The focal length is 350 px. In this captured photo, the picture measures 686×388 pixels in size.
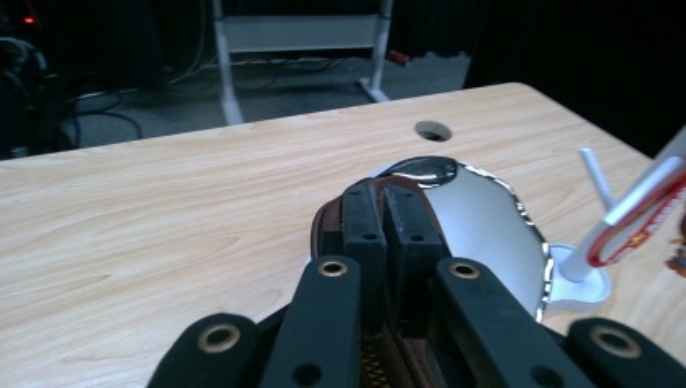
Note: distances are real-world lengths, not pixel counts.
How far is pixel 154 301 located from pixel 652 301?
15.82 inches

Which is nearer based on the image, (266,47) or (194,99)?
(266,47)

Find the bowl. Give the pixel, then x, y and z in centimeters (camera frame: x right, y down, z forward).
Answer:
(486, 231), at (9.5, 2.5, 23.3)

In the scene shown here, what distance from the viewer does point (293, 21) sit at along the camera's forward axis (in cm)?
152.9

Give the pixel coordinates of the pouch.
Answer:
(327, 233)

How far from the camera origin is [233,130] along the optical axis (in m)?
0.42

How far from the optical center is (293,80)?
1.99 meters

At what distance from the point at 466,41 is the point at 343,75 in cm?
93.5

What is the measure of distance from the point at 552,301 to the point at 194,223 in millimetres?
302

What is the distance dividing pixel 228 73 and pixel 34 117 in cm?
73.3

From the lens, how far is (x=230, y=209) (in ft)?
1.07

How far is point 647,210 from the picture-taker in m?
0.20

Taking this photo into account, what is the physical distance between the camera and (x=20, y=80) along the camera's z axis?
4.235ft

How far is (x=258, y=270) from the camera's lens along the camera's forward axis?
0.28 meters

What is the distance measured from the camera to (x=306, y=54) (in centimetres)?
200.0

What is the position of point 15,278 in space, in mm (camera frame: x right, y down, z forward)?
(-242, 62, 257)

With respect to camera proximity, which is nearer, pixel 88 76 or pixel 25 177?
pixel 25 177

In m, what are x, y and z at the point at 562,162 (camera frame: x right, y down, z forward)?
(0.272, -0.040, 0.433)

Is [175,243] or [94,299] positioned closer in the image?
[94,299]
